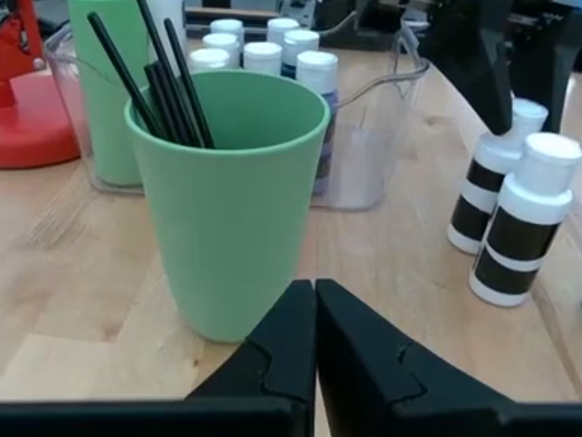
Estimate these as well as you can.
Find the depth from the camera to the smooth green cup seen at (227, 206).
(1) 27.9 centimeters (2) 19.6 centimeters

2

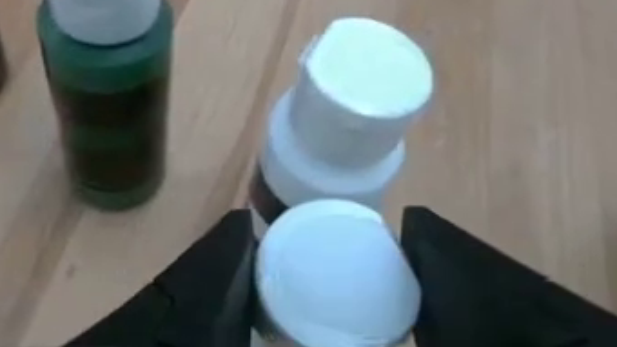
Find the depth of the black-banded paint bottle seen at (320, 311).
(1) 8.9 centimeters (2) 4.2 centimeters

1

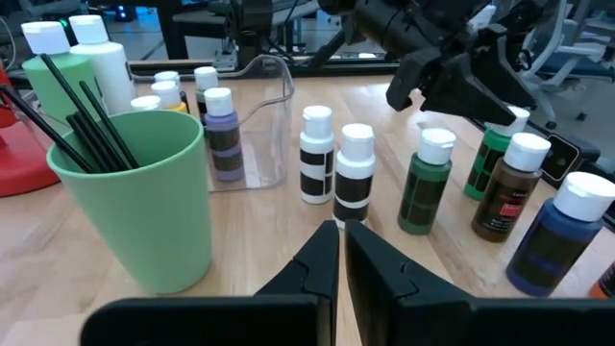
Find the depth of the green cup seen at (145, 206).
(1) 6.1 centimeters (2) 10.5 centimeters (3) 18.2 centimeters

3

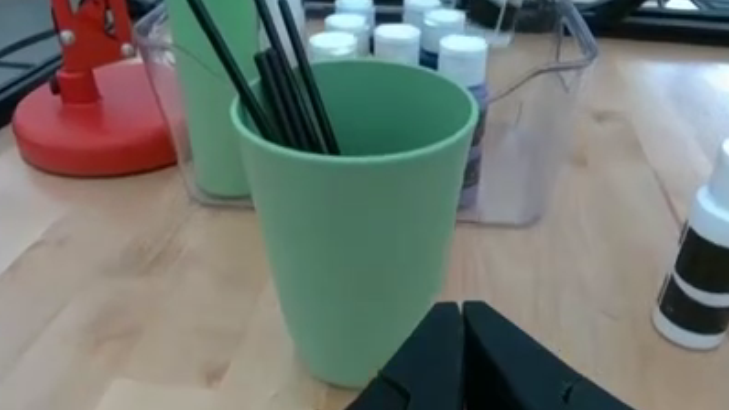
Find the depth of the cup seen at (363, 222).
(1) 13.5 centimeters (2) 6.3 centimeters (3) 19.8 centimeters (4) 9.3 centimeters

3

